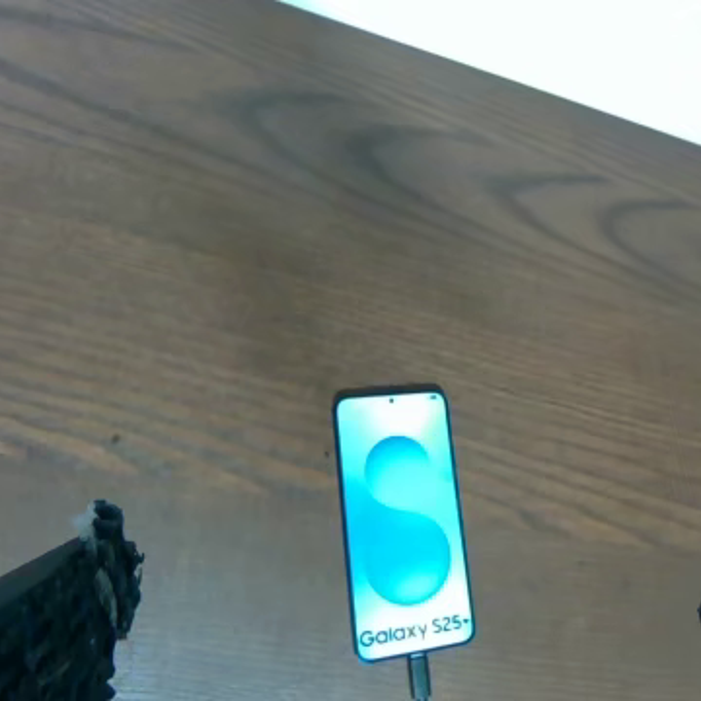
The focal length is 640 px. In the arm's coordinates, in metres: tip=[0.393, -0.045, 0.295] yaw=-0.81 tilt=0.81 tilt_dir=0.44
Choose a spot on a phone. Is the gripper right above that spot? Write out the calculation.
Phone: at (409, 592)
Spot straight below the gripper: (259, 553)
Error right in the picture ≈ 0.090 m
Error up in the picture ≈ -0.022 m
Picture right, in the arm's axes = (cos(yaw), sin(yaw)) = (cos(-0.81), sin(-0.81)) = (0.689, -0.724)
Picture up, in the arm's axes = (-sin(yaw), cos(yaw)) = (0.724, 0.689)
Move = error right × picture right + error up × picture up = 0.090 × (0.689, -0.724) + (-0.022) × (0.724, 0.689) = (0.046, -0.080) m
Target = tip + move = (0.393, -0.045) + (0.046, -0.080) = (0.439, -0.125) m
Length of the move = √(0.046² + (-0.080)²) = 0.092 m
Lined up (within 0.02 m)? 0.092 ≥ 0.02, so no
